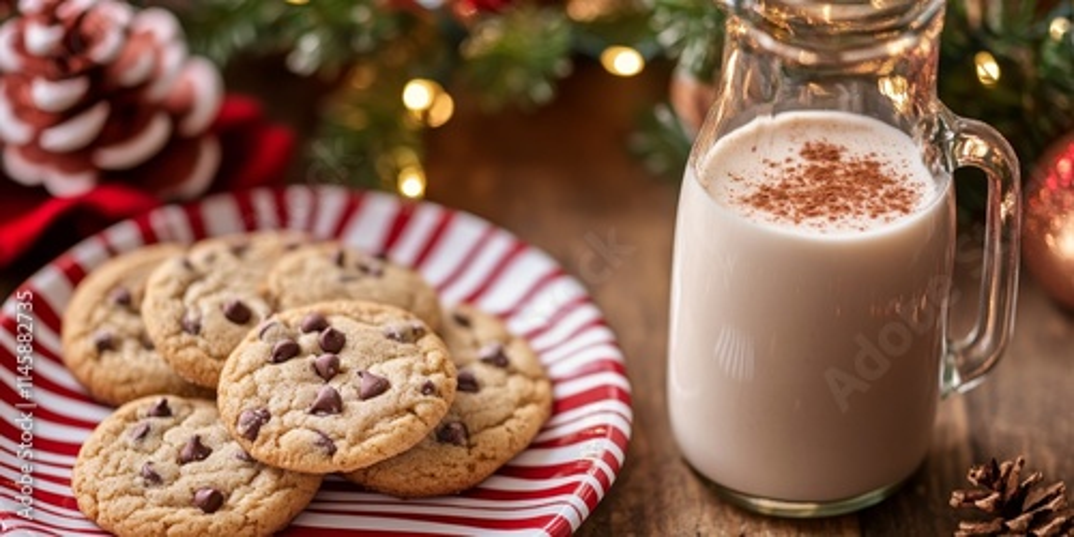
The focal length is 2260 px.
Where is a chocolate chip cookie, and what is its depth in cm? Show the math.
Location: (336, 385)
Edges: (218, 402), (454, 368)
Apparent size = √((454 − 218)² + (402 − 368)²) = 238 px
True size ≈ 7.3 cm
Distance = focal length × true size / apparent size = 2260 × 7.3 / 238 = 69.3 cm
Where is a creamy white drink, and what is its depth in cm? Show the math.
Location: (810, 306)
Edges: (789, 499), (828, 112)
Apparent size = √((828 − 789)² + (499 − 112)²) = 389 px
True size ≈ 11.7 cm
Distance = focal length × true size / apparent size = 2260 × 11.7 / 389 = 68.0 cm
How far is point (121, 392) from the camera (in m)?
0.734
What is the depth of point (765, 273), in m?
0.667
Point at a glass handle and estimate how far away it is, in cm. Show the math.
Location: (995, 254)
Edges: (976, 385), (993, 129)
Apparent size = √((993 − 976)² + (385 − 129)²) = 257 px
True size ≈ 7.9 cm
Distance = focal length × true size / apparent size = 2260 × 7.9 / 257 = 69.5 cm
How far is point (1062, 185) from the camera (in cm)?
75.9
